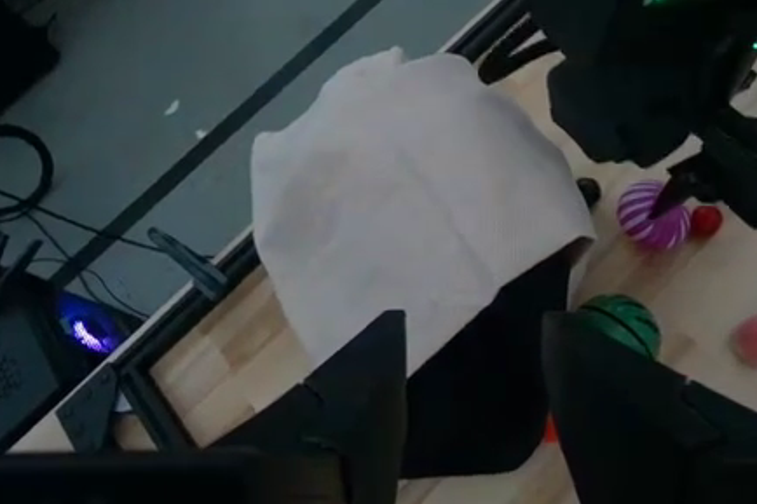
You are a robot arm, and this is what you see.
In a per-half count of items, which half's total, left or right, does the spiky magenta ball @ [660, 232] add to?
right

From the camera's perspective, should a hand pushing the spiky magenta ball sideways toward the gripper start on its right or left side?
right

